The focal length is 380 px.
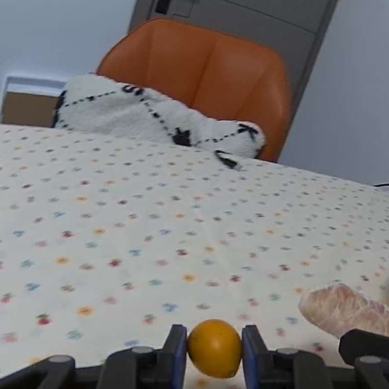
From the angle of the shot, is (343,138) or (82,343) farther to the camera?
(343,138)

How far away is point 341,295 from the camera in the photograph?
0.179m

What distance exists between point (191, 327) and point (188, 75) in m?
0.820

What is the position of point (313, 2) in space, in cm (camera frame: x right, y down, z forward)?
(55.6, -95.8, 161.6)

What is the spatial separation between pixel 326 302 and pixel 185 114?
73.3cm

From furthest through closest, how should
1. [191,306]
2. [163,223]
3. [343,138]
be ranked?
1. [343,138]
2. [163,223]
3. [191,306]

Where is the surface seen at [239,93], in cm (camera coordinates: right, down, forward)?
(10.9, -25.5, 92.3)

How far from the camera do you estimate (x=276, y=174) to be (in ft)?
1.718

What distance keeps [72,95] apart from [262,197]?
57.2cm

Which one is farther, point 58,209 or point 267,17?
point 267,17

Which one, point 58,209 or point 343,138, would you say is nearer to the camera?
point 58,209

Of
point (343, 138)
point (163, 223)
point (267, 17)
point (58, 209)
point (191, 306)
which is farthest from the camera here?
point (267, 17)

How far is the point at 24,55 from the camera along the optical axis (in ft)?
4.846

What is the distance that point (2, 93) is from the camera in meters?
1.458

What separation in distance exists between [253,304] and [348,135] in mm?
1390

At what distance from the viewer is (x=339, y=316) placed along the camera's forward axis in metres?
0.173

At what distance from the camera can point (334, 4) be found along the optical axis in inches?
64.01

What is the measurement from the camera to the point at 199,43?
94.1 centimetres

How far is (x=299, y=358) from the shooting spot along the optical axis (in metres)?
0.094

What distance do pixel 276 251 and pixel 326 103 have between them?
4.889 feet

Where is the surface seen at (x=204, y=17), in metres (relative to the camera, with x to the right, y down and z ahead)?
(0.033, -0.796, 1.570)

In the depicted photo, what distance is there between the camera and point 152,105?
2.738 feet
